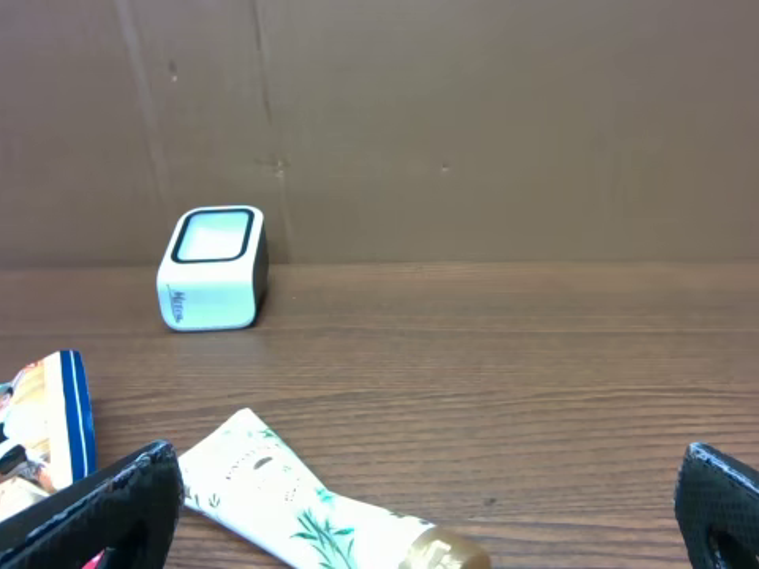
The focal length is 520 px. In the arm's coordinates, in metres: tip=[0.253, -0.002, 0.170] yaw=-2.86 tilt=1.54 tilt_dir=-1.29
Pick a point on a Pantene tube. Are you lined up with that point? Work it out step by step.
Pantene tube: pixel (252, 487)
Going straight down, the gripper lands: below the image
Gap right in the image ≈ -0.102 m
Gap up in the image ≈ 0.138 m
Image right, in the arm's axes = (cos(yaw), sin(yaw)) = (cos(-2.86), sin(-2.86)) = (-0.961, -0.278)
Image up, in the arm's axes = (-sin(yaw), cos(yaw)) = (0.278, -0.961)
Move = gap right × image right + gap up × image up = -0.102 × (-0.961, -0.278) + 0.138 × (0.278, -0.961) = (0.136, -0.104) m
Goal = tip + move = (0.253, -0.002) + (0.136, -0.104) = (0.389, -0.106) m
Length of the move = √(0.136² + (-0.104)²) = 0.171 m
Lined up (within 0.02 m)? 0.171 ≥ 0.02, so no
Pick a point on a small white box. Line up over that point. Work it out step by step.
Small white box: pixel (214, 267)
Going straight down, the gripper lands: below the image
Gap right in the image ≈ -0.204 m
Gap up in the image ≈ 0.369 m
Image right, in the arm's axes = (cos(yaw), sin(yaw)) = (cos(-2.86), sin(-2.86)) = (-0.961, -0.278)
Image up, in the arm's axes = (-sin(yaw), cos(yaw)) = (0.278, -0.961)
Move = gap right × image right + gap up × image up = -0.204 × (-0.961, -0.278) + 0.369 × (0.278, -0.961) = (0.299, -0.298) m
Goal = tip + move = (0.253, -0.002) + (0.299, -0.298) = (0.552, -0.300) m
Length of the move = √(0.299² + (-0.298)²) = 0.422 m
Lined up to begin with (within 0.02 m)? 0.422 ≥ 0.02, so no
